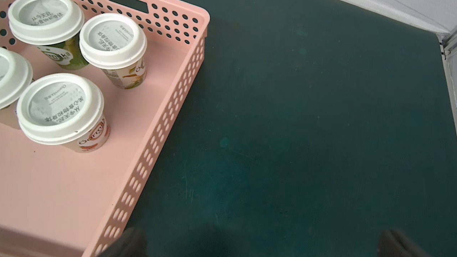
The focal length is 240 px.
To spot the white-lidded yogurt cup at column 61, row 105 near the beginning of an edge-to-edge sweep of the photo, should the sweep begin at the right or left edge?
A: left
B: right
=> A: left
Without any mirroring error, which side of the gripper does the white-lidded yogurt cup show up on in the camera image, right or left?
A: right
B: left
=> B: left
